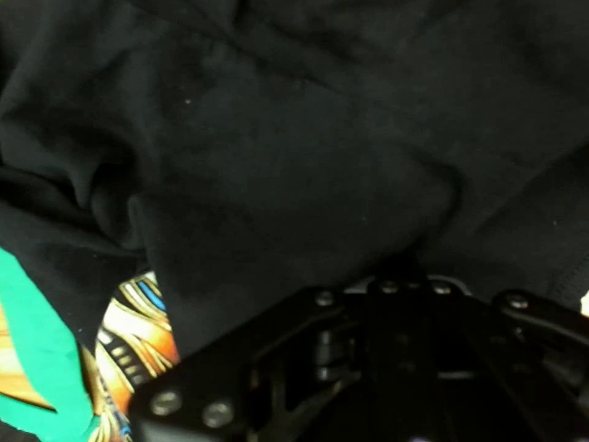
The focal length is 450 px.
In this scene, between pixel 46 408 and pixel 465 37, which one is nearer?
pixel 465 37

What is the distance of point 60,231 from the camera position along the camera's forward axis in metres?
0.21

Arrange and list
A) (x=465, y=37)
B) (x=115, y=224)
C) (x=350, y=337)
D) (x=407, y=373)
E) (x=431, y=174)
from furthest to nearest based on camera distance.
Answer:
1. (x=115, y=224)
2. (x=431, y=174)
3. (x=465, y=37)
4. (x=350, y=337)
5. (x=407, y=373)

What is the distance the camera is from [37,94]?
18.4cm

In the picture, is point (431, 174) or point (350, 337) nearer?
point (350, 337)

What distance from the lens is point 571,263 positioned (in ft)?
0.55

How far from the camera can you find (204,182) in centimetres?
18.8

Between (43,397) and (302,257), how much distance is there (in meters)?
0.28

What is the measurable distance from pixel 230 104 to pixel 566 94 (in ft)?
0.38

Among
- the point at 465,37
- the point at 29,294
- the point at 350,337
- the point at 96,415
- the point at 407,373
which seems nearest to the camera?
the point at 407,373

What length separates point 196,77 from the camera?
175mm

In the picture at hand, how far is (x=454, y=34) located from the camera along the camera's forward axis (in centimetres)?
14.1

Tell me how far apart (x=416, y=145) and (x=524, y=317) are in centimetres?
7.3

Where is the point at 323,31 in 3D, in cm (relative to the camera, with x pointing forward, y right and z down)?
(15.2, 1.0, -6.4)

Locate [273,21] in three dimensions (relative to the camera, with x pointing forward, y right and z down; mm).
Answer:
(155, -7, -69)

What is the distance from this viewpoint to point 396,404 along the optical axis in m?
0.07

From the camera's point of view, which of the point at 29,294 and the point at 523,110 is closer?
the point at 523,110

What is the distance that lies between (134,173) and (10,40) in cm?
7.2

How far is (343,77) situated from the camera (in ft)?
0.52

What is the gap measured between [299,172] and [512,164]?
0.08 metres

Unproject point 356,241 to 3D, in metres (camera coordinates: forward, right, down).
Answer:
(0.171, 0.024, 0.008)

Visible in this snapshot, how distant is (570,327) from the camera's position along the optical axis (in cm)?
10.7

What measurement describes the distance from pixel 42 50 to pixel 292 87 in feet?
0.32
